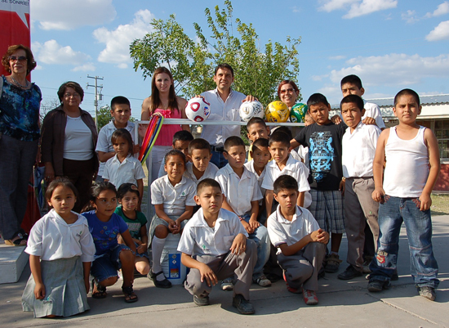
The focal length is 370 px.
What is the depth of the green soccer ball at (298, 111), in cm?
489.8
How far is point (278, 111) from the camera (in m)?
4.695
